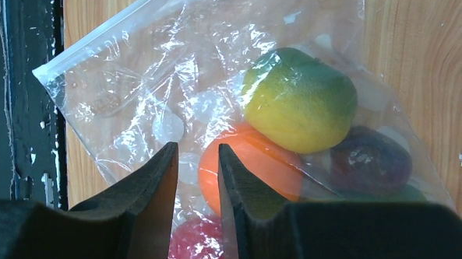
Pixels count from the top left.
Q: Suppose the yellow fruit at (x=301, y=101) is rotated so it points at the dark red apple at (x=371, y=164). Does it then point left or right in the camera's view?
A: right
Q: Knock the dark red apple into the yellow fruit at (x=301, y=101): which way does the yellow fruit at (x=301, y=101) go on camera, right or left?
A: left
Q: Counting pixel rows from the top of the image, which of the yellow fruit at (x=301, y=101) or the dark red apple has the higher row index?
A: the dark red apple
